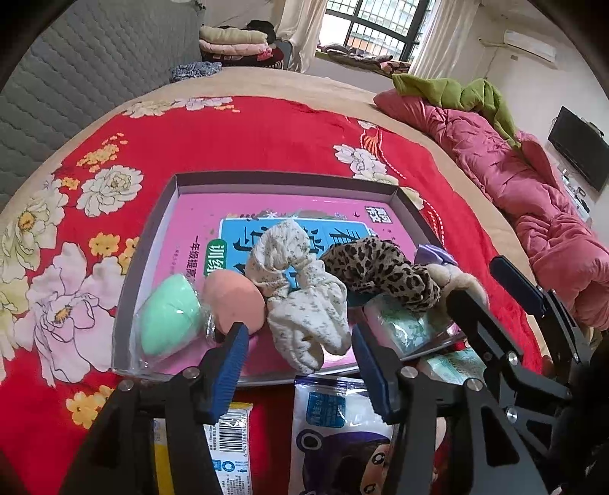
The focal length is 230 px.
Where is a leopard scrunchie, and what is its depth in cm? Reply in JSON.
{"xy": [380, 268], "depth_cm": 16.0}
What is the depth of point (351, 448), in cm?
9.8
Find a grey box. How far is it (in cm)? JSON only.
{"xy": [266, 181], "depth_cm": 26.8}
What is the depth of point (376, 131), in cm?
52.3
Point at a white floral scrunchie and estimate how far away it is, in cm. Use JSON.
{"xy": [304, 300], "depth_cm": 13.0}
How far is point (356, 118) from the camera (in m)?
0.528
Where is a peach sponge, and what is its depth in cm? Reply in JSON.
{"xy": [234, 300], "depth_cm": 14.3}
